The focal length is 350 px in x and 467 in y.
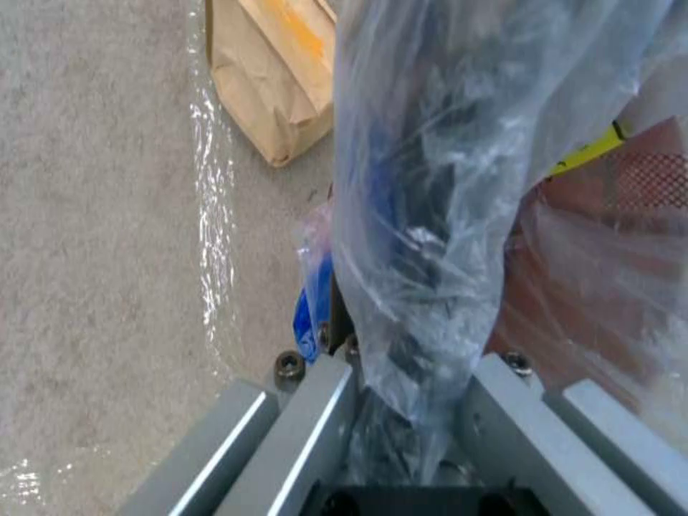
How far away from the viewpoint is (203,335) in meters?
0.39

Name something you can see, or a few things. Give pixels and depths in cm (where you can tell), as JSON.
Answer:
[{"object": "brown paper bag", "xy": [276, 79], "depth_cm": 33.3}, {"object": "crinkly clear bag", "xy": [430, 180]}]

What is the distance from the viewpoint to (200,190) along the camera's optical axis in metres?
0.39

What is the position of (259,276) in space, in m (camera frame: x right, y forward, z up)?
(-0.097, 0.401, -0.016)

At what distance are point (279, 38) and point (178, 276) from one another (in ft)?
0.71

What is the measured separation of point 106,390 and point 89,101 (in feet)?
0.75

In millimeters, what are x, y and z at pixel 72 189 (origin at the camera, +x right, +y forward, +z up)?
(-282, 362, 52)

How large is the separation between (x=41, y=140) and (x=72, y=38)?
0.08 meters

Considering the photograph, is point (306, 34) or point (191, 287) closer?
point (306, 34)

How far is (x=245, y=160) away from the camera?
0.39 metres

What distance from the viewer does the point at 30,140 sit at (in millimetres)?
353

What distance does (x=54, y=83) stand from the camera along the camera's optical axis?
35.5 cm

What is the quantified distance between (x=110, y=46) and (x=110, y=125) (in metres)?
0.06

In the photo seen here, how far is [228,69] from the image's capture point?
0.36 metres

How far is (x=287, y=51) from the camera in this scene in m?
0.32

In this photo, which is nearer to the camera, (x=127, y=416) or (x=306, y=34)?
(x=306, y=34)

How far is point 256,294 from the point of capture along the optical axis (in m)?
0.40
